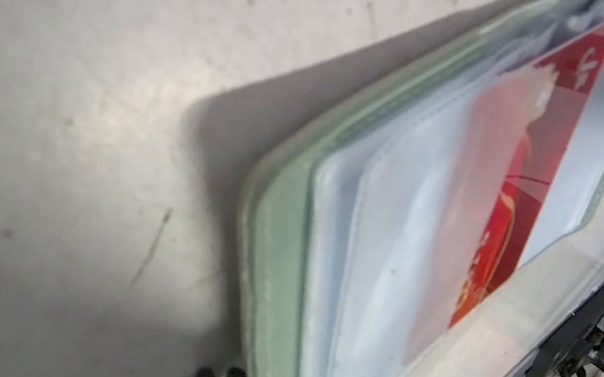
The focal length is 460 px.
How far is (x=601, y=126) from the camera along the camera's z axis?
0.145 m

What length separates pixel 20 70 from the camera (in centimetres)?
4.2

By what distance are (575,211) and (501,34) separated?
0.109 metres

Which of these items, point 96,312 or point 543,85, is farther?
point 543,85

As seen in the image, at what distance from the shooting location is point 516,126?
0.359 ft

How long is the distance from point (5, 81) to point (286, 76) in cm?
3.6

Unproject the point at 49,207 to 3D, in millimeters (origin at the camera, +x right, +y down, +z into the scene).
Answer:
(-31, 2, 52)

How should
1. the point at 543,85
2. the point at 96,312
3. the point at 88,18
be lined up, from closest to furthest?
the point at 88,18 → the point at 96,312 → the point at 543,85

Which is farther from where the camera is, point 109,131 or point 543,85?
point 543,85

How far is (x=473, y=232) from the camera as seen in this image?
0.418ft

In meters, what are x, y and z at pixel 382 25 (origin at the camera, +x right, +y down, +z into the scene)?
(0.012, -0.024, 0.072)

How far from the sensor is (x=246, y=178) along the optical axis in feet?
0.233

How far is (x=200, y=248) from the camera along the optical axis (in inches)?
2.90

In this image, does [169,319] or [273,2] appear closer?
[273,2]

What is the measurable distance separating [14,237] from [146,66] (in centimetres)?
2.5

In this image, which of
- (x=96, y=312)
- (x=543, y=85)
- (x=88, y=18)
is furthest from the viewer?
(x=543, y=85)

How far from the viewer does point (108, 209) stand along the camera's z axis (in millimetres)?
58

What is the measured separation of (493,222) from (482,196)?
0.016 meters

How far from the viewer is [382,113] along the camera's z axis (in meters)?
0.076

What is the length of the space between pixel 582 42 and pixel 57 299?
0.114 meters

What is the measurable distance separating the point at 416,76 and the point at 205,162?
0.037 meters

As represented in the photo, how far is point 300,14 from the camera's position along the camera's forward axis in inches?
2.38

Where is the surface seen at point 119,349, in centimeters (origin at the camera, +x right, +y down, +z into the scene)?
(-3.0, 2.4, 7.4)
